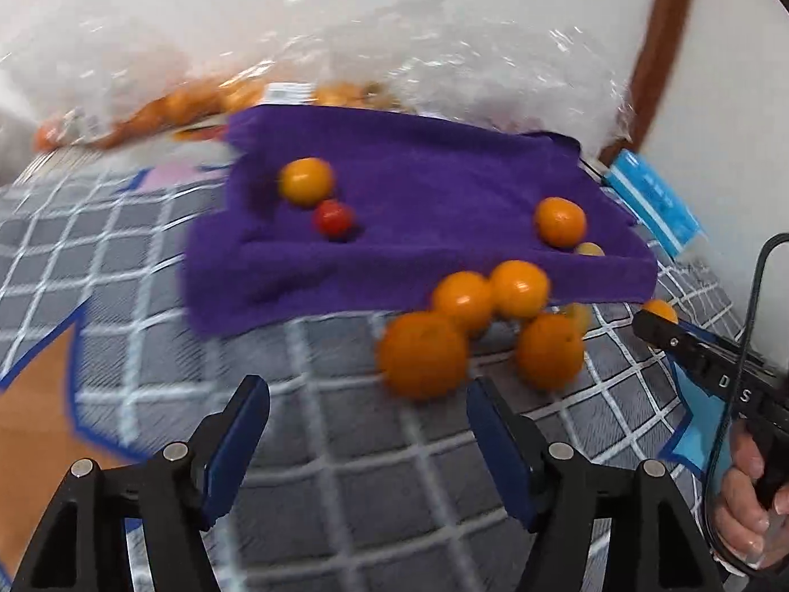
Of the two, the purple towel at (445, 198) and the grey cloth at (369, 520), which one is farther back? -> The purple towel.
Any idea how far the purple towel at (445, 198) is from the small red fruit at (334, 218)? Roughly is fine. Say it as you would aloud. -> Twelve centimetres.
Please check if the small red fruit at (334, 218)'s width goes beyond 1 centimetre. Yes or no? -> Yes.
Estimate depth: the small red fruit at (334, 218). Roughly is fine. Say it as you would aloud. -> Nineteen centimetres.
